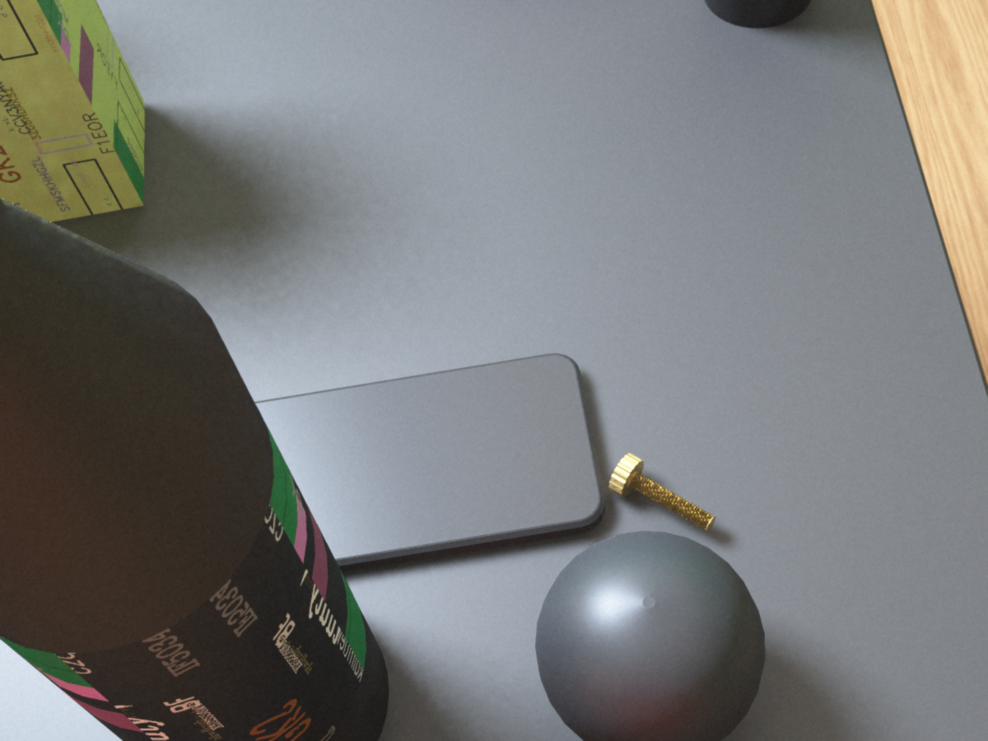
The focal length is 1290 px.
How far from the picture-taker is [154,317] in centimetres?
24.5

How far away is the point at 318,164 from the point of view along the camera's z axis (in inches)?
21.17

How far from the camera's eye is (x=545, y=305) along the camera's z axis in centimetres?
48.8

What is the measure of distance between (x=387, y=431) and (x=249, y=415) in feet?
0.60

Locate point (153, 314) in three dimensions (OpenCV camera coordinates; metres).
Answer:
(-0.065, -0.011, 0.245)

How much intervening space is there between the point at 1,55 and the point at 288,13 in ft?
0.53

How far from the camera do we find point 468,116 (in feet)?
1.78

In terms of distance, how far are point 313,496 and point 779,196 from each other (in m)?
0.21

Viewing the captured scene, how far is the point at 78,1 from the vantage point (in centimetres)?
49.2

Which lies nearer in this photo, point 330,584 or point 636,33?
point 330,584

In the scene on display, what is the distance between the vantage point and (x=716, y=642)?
1.149 ft

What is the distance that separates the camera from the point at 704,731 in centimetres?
35.4

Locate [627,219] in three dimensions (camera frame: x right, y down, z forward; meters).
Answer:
(0.052, -0.059, 0.506)

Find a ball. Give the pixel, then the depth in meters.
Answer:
[650, 641], 0.347 meters

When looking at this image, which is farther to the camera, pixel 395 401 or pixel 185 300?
pixel 395 401

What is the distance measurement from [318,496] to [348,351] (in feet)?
0.21

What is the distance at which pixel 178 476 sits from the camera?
24.5 cm

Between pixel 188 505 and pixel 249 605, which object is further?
pixel 249 605
